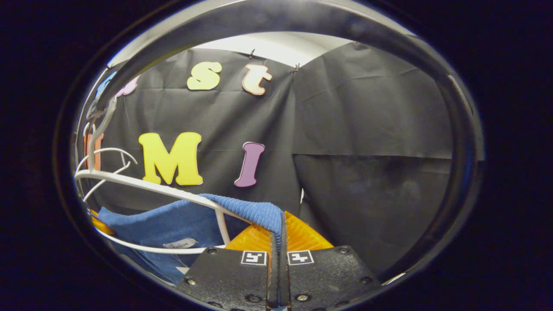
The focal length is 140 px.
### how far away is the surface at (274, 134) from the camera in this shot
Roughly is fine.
The camera depth at the surface at (274, 134) is 693 millimeters.

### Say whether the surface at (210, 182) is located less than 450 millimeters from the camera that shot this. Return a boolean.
false

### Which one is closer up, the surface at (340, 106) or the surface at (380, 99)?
Comparing how far the surface at (340, 106) and the surface at (380, 99) are from the camera, the nearer is the surface at (380, 99).

